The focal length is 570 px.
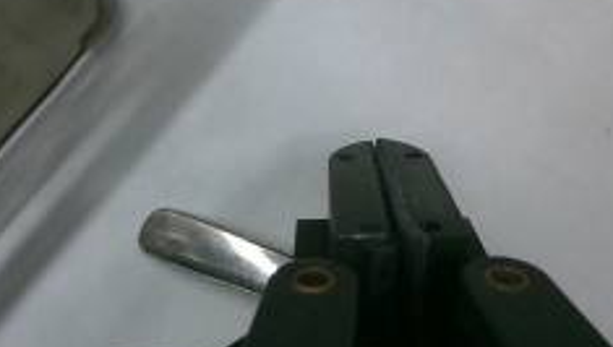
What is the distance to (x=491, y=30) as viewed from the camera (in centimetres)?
11.9

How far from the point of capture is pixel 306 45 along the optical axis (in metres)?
0.119

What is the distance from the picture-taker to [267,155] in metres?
0.114

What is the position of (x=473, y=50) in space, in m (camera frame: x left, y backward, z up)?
(-0.036, -0.118, 0.026)

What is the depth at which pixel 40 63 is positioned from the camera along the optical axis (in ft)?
0.354

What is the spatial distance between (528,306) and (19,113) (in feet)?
0.322

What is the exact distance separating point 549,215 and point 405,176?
43mm

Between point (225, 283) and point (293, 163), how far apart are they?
2.7cm

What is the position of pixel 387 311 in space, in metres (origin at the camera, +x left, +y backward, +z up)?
(-0.011, -0.074, -0.018)

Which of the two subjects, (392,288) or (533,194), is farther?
(533,194)

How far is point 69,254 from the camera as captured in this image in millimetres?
111

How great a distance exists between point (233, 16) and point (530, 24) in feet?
0.210

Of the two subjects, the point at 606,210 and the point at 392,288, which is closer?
the point at 392,288

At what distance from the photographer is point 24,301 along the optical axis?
11.0 cm

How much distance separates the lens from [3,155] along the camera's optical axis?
115 millimetres

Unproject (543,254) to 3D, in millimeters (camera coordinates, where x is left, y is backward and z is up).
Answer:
(-46, -109, -16)

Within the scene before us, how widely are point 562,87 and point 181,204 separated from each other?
0.082 metres

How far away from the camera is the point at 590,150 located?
0.113 metres

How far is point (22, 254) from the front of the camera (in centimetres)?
11.1

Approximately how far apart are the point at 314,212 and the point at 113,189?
0.132 feet
